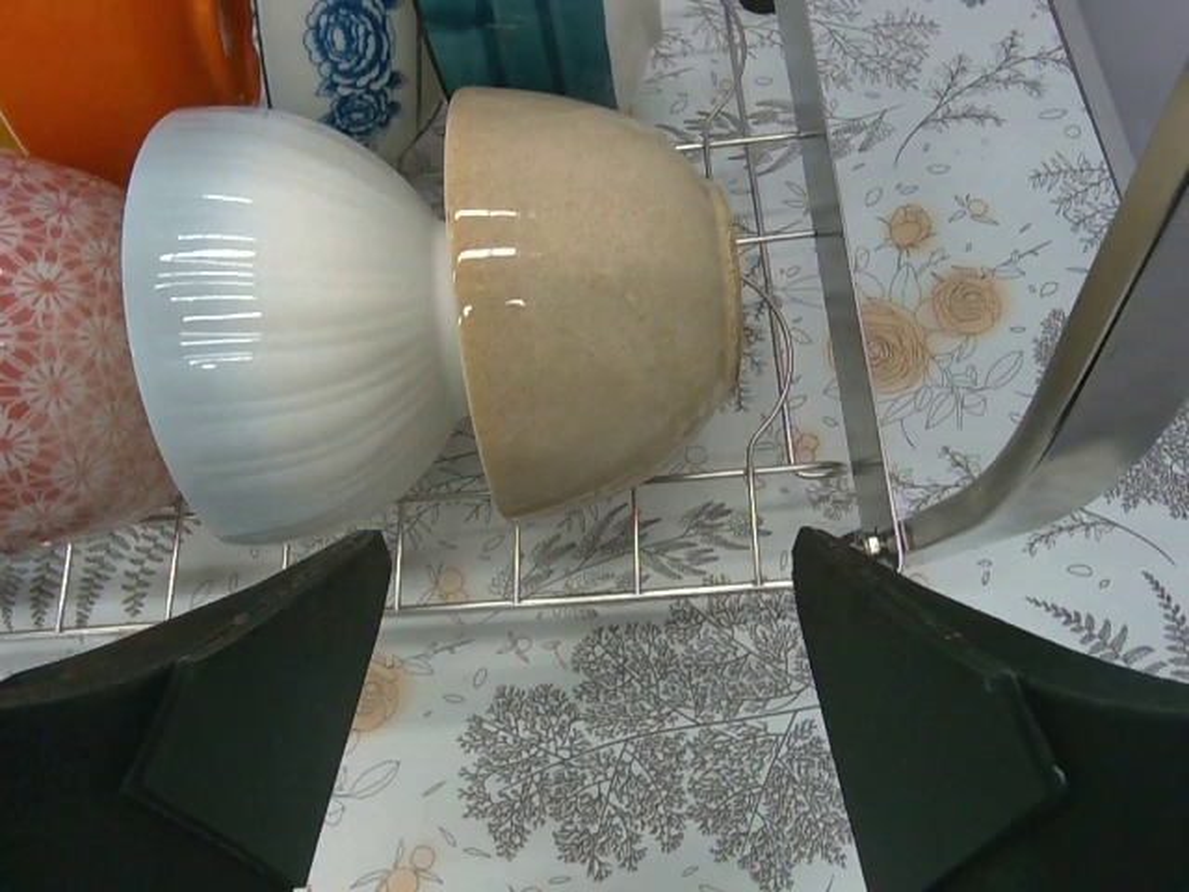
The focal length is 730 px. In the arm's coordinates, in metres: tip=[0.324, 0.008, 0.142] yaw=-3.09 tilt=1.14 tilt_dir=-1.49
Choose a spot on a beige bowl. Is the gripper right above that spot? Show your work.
Beige bowl: pixel (595, 300)
Where the gripper would land: (618, 594)
Error right in the picture ~ 0.003 m
Error up in the picture ~ 0.050 m
Picture right, in the arm's axes = (cos(yaw), sin(yaw)) = (cos(-3.09), sin(-3.09)) = (-0.999, -0.052)
Picture up, in the arm's axes = (-sin(yaw), cos(yaw)) = (0.052, -0.999)
Move = error right * picture right + error up * picture up = 0.003 * (-0.999, -0.052) + 0.050 * (0.052, -0.999) = (0.000, -0.050) m
New position = tip + move = (0.324, 0.008) + (0.000, -0.050) = (0.324, -0.042) m
Length of the move = sqrt(0.000**2 + (-0.050)**2) = 0.050 m
Lined up (within 0.02 m)? 0.050 >= 0.02, so no
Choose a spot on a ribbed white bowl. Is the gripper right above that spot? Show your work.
Ribbed white bowl: pixel (300, 372)
Where the gripper would land: (618, 594)
Error right in the picture ~ -0.062 m
Error up in the picture ~ 0.037 m
Picture right, in the arm's axes = (cos(yaw), sin(yaw)) = (cos(-3.09), sin(-3.09)) = (-0.999, -0.052)
Picture up, in the arm's axes = (-sin(yaw), cos(yaw)) = (0.052, -0.999)
Move = error right * picture right + error up * picture up = -0.062 * (-0.999, -0.052) + 0.037 * (0.052, -0.999) = (0.064, -0.034) m
New position = tip + move = (0.324, 0.008) + (0.064, -0.034) = (0.388, -0.026) m
Length of the move = sqrt(0.064**2 + (-0.034)**2) = 0.072 m
Lined up (within 0.02 m)? 0.072 >= 0.02, so no
